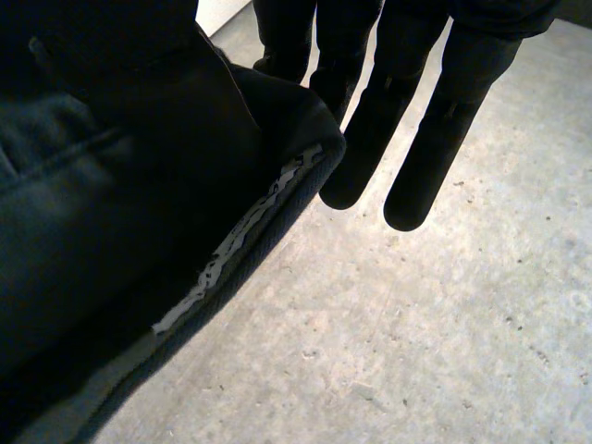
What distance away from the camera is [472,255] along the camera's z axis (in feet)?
2.525

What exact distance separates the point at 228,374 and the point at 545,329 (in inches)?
24.23

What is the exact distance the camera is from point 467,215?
31.93 inches

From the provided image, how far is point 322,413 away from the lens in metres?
0.652

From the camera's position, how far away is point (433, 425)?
636 millimetres

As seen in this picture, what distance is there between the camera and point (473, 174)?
33.80 inches

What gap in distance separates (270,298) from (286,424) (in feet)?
0.757

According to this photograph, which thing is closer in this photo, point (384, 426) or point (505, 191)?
point (384, 426)

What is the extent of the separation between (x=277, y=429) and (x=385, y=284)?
0.342m

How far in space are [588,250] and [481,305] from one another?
0.274m

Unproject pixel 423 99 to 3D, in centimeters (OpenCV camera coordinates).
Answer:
(34.9, -32.0, 97.2)

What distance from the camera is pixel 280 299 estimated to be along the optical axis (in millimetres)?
748

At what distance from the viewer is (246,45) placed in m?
1.108

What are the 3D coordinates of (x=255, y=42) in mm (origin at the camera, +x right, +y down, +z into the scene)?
(-114, -543, 1114)

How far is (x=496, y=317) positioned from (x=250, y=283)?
0.496 metres

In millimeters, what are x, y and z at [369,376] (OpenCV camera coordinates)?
(143, 292, 676)

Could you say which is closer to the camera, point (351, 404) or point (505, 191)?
point (351, 404)

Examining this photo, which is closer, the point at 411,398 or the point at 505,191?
the point at 411,398

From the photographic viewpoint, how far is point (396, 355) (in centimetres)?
68.9

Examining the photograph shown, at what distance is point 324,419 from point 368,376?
0.361 ft

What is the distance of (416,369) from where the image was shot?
0.677 metres
